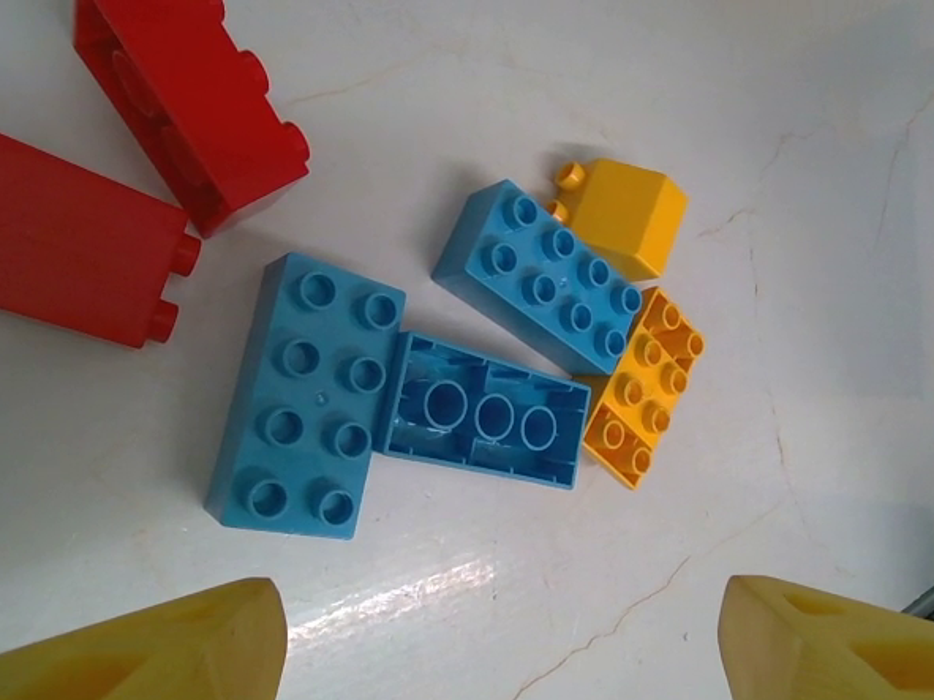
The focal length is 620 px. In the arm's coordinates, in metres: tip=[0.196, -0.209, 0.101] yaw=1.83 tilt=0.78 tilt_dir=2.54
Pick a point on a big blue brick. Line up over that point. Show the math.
Big blue brick: pixel (467, 410)
Where the gripper would land: (336, 536)
Gap right in the image ≈ 0.036 m
Gap up in the image ≈ 0.029 m
Image right, in the arm's axes = (cos(yaw), sin(yaw)) = (cos(1.83), sin(1.83)) = (-0.256, 0.967)
Image up, in the arm's axes = (-sin(yaw), cos(yaw)) = (-0.967, -0.256)
Move = gap right × image right + gap up × image up = 0.036 × (-0.256, 0.967) + 0.029 × (-0.967, -0.256) = (-0.037, 0.027) m
Goal = tip + move = (0.196, -0.209) + (-0.037, 0.027) = (0.159, -0.182) m
Distance to move = √((-0.037)² + 0.027²) = 0.046 m
Already lined up (within 0.02 m)? 0.046 ≥ 0.02, so no
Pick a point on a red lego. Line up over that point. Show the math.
Red lego: pixel (185, 90)
Where the gripper would land: (336, 536)
Gap right in the image ≈ -0.035 m
Gap up in the image ≈ 0.092 m
Image right, in the arm's axes = (cos(yaw), sin(yaw)) = (cos(1.83), sin(1.83)) = (-0.256, 0.967)
Image up, in the arm's axes = (-sin(yaw), cos(yaw)) = (-0.967, -0.256)
Move = gap right × image right + gap up × image up = -0.035 × (-0.256, 0.967) + 0.092 × (-0.967, -0.256) = (-0.080, -0.057) m
Goal = tip + move = (0.196, -0.209) + (-0.080, -0.057) = (0.116, -0.266) m
Distance to move = √((-0.080)² + (-0.057)²) = 0.098 m
Already lined up (within 0.02 m)? 0.098 ≥ 0.02, so no
